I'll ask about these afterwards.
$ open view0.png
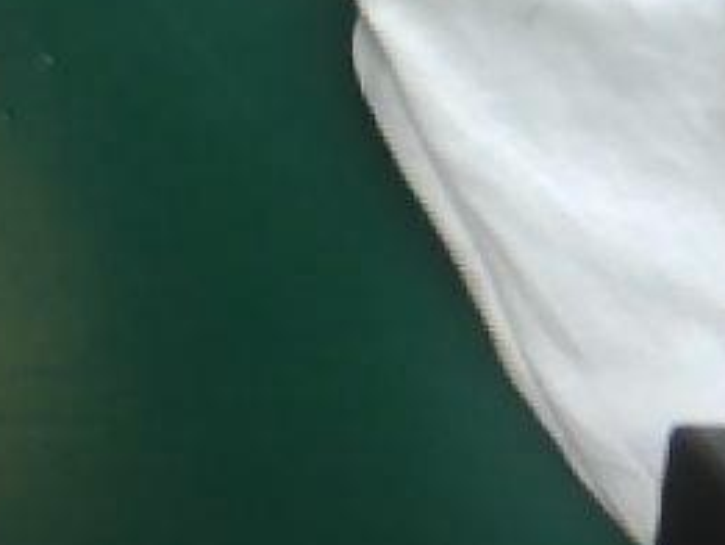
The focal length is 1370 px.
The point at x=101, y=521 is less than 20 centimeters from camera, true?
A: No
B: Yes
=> A
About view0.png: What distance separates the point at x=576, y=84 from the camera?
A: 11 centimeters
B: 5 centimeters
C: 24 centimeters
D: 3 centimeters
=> C
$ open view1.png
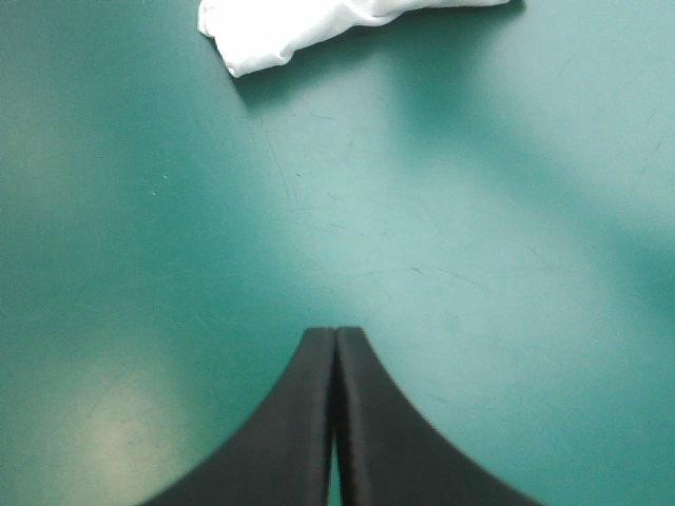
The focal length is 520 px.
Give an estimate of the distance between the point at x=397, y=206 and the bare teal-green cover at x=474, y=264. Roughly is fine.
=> 6 centimeters
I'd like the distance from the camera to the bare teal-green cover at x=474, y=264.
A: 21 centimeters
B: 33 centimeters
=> B
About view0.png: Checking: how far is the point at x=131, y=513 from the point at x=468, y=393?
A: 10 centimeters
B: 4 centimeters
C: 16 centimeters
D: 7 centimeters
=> D
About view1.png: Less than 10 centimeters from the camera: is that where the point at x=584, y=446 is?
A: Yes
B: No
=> B
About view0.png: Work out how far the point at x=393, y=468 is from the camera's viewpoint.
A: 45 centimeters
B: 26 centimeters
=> B
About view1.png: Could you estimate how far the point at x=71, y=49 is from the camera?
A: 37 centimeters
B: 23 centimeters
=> A
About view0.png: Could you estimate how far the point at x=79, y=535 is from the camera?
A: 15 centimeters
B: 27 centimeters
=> B
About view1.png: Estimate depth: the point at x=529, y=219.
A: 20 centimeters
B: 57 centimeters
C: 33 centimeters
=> C
